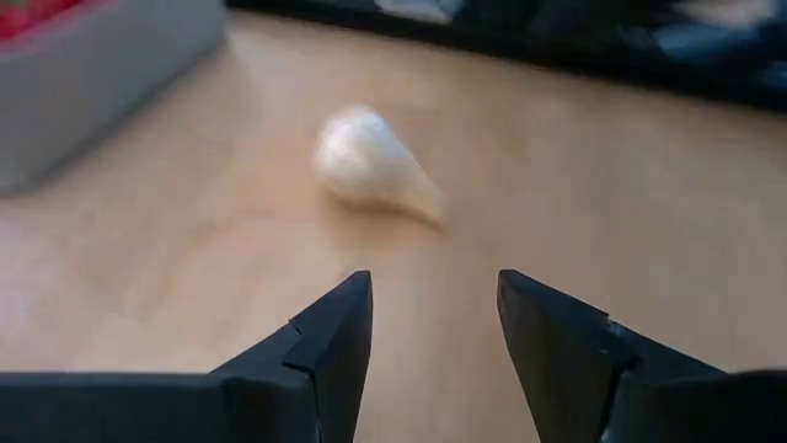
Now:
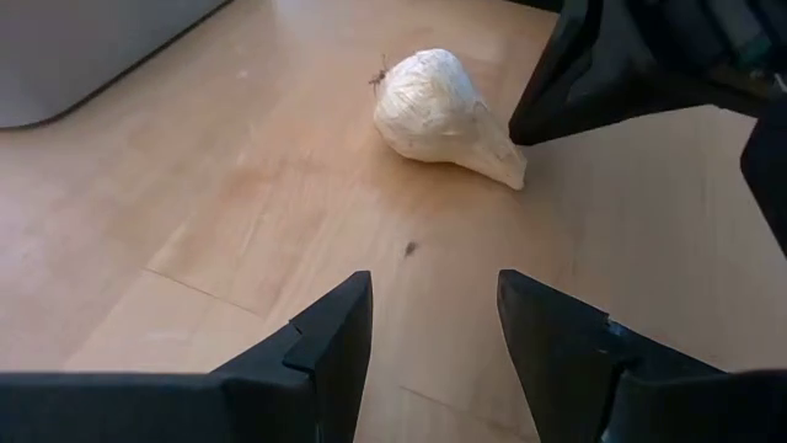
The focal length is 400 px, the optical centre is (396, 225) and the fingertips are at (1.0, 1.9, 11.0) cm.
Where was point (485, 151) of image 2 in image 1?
[408, 194]
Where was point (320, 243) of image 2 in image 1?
[271, 281]
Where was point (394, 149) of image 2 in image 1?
[333, 194]
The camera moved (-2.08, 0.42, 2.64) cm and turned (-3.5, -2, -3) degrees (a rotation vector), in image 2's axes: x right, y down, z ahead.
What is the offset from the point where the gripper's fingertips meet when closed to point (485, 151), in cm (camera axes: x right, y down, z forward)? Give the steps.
Match in image 1: (408, 194)
Lens distortion: small
Corrected for the turn = (408, 194) rotated by (3.5, 2, 3) degrees = (424, 170)
Shift in x = 424 - 485 = -61 px
Pixels from centre = 424 - 396 = 28 px
Depth = (focal length × move right - pixels from centre × move ahead) / shift = (400 × (-2.08) - 28 × 2.64) / (-61) = (-832 - 73.92) / (-61) = -905.92 / (-61) = 14.9 cm
Right of the camera = (x - centre x) × depth / focal length = (485 - 396) × 14.9 / 400 = 3.3 cm
Down from the camera = (y - centre y) × depth / focal length = (151 - 225) × 14.9 / 400 = -2.8 cm
From the fingertips = (right, down, depth) - fingertips = (3.3, -2.8, 14.9) - (1.0, 1.9, 11.0) = (2.3, -4.7, 3.9) cm
Is that point where the fingertips would close? no
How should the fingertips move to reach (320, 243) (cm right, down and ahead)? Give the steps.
Match in image 1: (271, 281)
Lens distortion: small
Corrected for the turn = (271, 281) rotated by (3.5, 2, 3) degrees = (285, 250)
Shift in x = 285 - 320 = -35 px
Pixels from centre = 285 - 396 = -111 px
Depth = (focal length × move right - pixels from centre × move ahead) / shift = (400 × (-2.08) - (-111) × 2.64) / (-35) = (-832 - (-293.04)) / (-35) = -538.96 / (-35) = 15.4 cm
Right of the camera = (x - centre x) × depth / focal length = (320 - 396) × 15.4 / 400 = -2.9 cm
Down from the camera = (y - centre y) × depth / focal length = (243 - 225) × 15.4 / 400 = 0.7 cm
From the fingertips = (right, down, depth) - fingertips = (-2.9, 0.7, 15.4) - (1.0, 1.9, 11.0) = (-3.9, -1.2, 4.4) cm
Is that point where the fingertips would close? no
